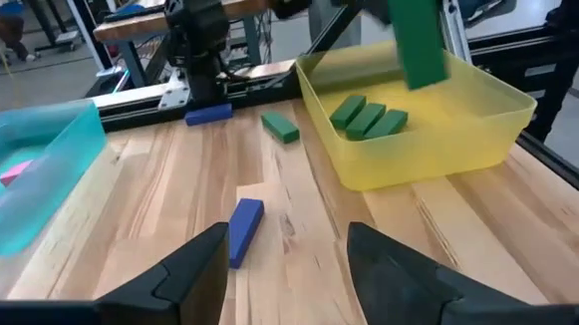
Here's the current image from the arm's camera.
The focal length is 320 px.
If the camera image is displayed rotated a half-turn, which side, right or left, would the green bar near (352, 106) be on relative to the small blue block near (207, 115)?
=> left
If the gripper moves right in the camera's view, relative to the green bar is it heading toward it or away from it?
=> toward it
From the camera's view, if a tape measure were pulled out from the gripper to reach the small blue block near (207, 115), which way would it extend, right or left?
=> left
